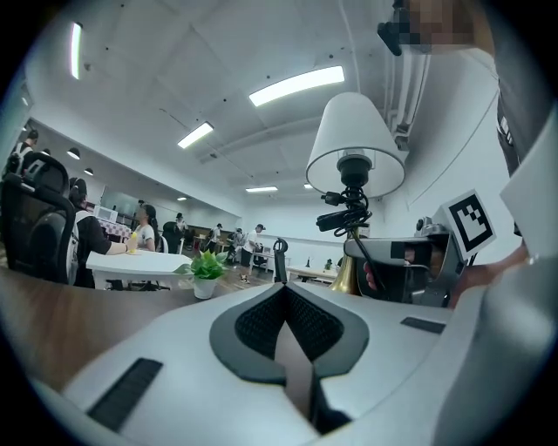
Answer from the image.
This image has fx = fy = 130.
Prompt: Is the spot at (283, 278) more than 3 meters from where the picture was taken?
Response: No.

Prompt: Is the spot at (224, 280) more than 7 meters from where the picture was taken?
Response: No.

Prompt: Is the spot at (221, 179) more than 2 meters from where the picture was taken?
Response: Yes.

